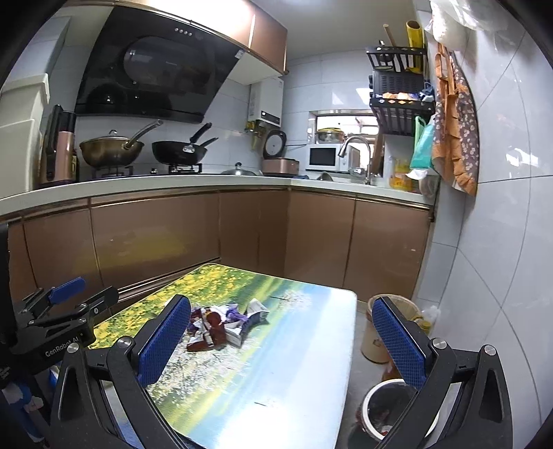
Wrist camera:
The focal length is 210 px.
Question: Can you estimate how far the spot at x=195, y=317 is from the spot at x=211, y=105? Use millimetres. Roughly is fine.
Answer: 1498

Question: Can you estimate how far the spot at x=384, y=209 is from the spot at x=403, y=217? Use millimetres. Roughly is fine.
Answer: 119

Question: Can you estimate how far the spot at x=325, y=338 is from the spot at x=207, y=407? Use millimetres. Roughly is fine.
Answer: 303

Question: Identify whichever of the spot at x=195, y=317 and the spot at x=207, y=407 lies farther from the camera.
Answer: spot at x=195, y=317

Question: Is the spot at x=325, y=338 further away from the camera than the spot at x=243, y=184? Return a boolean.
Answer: false

